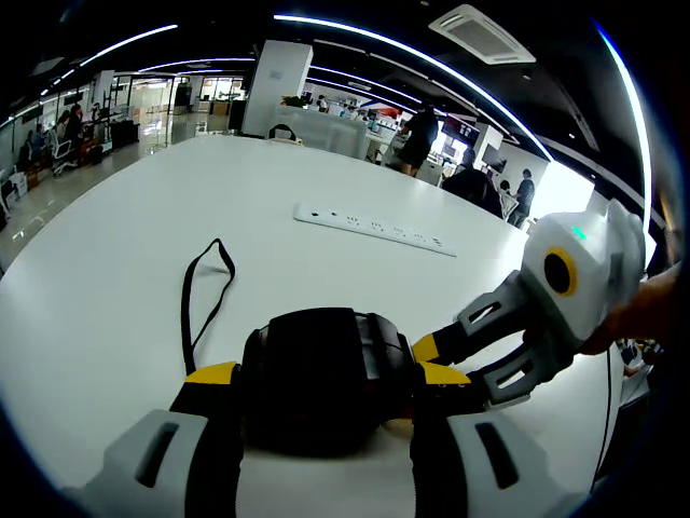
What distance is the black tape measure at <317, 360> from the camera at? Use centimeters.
7.4
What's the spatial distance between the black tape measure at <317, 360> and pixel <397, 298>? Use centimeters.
18.2
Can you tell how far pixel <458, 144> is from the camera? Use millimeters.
2906
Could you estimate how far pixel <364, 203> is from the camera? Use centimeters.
44.3
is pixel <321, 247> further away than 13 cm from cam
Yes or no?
yes
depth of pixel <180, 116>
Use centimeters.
382.6
